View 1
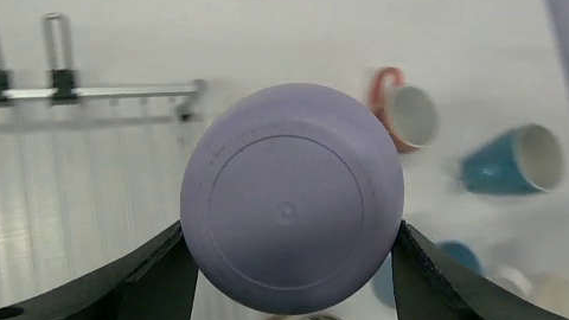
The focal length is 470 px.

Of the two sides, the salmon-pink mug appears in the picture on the right.
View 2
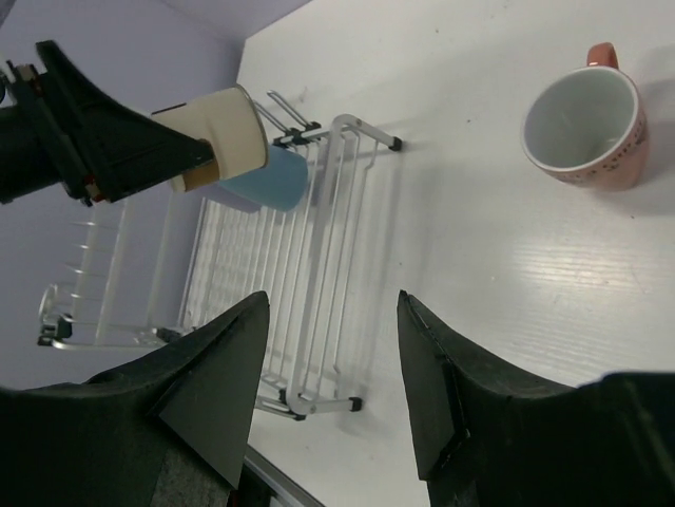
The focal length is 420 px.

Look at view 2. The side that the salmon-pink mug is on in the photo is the right.
